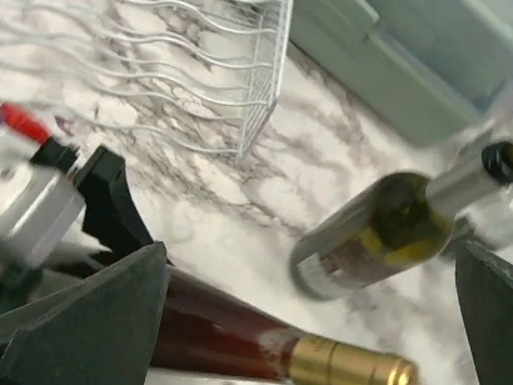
With fake shallow focus locked on the nearest part of the scene, which of the gold cap located at (x=379, y=380) or the wine bottle located at (x=393, y=226) would look crisper? the gold cap
If the wine bottle located at (x=393, y=226) gets towed away from the middle of the image, which side goes first, right or left? right
